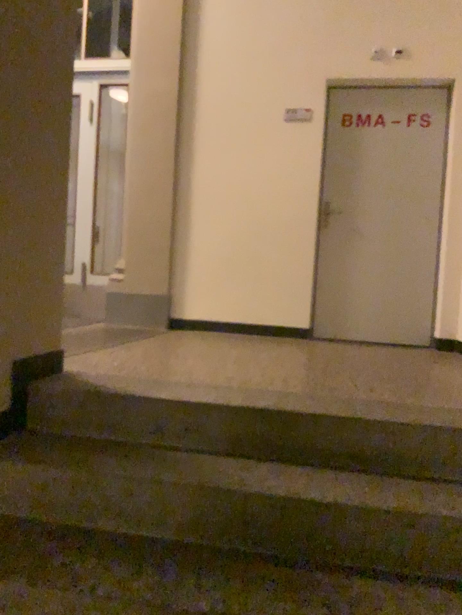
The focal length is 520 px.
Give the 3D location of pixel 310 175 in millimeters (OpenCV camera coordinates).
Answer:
(627, -980, 4043)

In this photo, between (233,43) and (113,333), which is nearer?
(113,333)

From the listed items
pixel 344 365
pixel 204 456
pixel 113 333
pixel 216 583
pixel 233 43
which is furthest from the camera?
pixel 233 43

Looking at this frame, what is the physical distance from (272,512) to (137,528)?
1.24 ft

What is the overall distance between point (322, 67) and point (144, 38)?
1426 millimetres

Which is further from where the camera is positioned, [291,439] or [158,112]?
[158,112]

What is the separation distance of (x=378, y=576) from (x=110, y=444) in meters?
0.86

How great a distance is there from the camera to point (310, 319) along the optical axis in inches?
162

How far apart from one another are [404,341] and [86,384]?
2860 millimetres

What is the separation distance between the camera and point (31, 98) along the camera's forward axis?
1.74m

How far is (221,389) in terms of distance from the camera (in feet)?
6.47

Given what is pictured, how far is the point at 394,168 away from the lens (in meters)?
4.03

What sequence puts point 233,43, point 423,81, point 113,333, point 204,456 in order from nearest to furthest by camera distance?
point 204,456, point 113,333, point 423,81, point 233,43

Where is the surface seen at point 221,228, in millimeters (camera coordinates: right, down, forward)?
(-70, -585, 4172)

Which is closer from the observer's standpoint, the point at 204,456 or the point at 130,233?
the point at 204,456

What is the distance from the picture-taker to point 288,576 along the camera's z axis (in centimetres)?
127

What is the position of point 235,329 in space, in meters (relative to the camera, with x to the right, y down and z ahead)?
(0.05, 0.23, 4.20)

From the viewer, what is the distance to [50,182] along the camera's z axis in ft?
6.20

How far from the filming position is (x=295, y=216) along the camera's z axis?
13.4ft

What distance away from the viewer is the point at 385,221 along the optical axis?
4.05m

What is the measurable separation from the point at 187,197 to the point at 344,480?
3110 mm

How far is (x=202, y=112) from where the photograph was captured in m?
4.18

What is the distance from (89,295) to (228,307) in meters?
1.51
